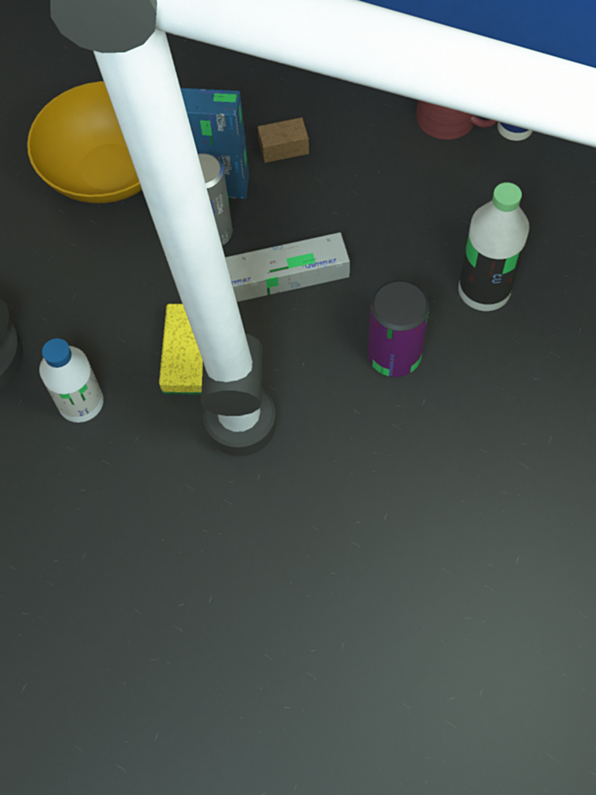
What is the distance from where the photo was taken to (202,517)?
122.6 cm

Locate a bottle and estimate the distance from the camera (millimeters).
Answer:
[493,250], 1216 millimeters

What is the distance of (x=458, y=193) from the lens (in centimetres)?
141.4

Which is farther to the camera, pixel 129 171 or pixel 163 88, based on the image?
pixel 129 171

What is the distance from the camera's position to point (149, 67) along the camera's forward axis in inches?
28.02

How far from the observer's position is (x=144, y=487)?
4.082ft

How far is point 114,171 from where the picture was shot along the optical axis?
144.2 cm

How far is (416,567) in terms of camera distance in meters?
1.19

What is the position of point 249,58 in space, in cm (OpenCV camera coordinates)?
(-7.0, -48.6, 152.8)

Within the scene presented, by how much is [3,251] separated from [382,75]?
829 mm

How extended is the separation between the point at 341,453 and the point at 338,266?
24.3cm

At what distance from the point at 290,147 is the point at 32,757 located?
822mm

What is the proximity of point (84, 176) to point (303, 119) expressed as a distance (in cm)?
30.9

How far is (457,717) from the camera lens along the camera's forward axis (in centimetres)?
112.0

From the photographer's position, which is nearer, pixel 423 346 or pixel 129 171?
pixel 423 346

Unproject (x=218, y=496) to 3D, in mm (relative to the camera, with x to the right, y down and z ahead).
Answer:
(-92, 115, 1236)

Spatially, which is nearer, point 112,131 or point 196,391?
point 196,391

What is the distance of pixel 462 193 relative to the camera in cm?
141.4
